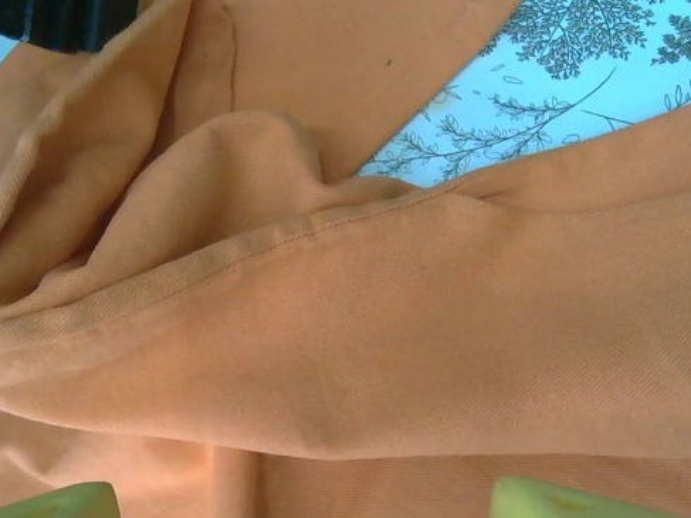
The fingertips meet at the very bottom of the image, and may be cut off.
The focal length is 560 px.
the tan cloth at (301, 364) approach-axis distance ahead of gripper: 4.6 in
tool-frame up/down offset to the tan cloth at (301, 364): 1.8 in down
